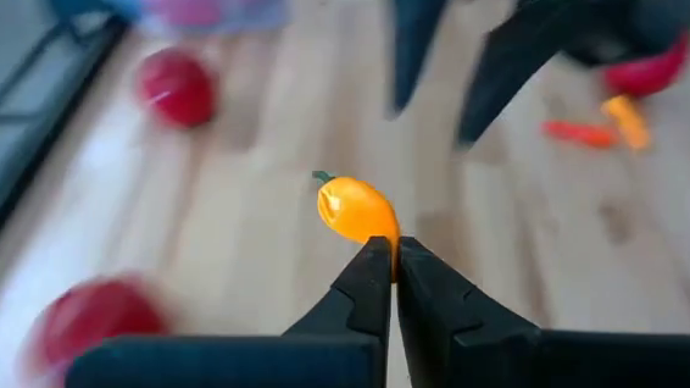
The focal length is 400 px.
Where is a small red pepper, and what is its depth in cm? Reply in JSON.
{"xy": [593, 136], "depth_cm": 33.3}
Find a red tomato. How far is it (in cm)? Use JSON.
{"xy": [176, 82], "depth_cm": 32.5}
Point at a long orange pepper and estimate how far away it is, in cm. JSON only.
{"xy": [354, 208], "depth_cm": 12.9}
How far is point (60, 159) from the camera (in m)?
0.347
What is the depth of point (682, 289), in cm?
26.2
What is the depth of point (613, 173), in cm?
31.8
